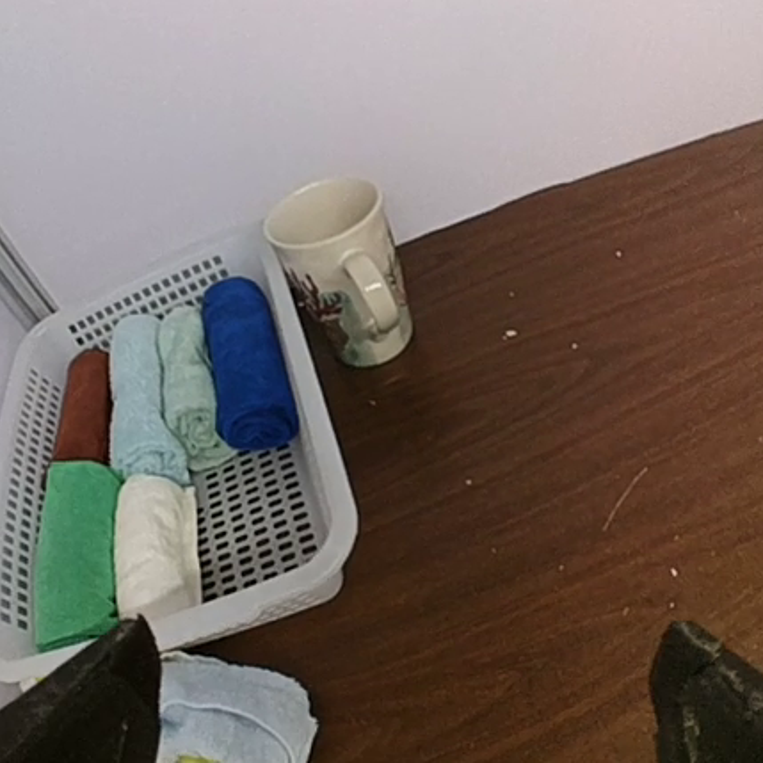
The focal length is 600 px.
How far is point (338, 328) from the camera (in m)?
0.467
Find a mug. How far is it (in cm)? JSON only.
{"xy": [340, 271], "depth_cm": 41.8}
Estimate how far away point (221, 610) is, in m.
0.269
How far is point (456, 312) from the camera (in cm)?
52.4
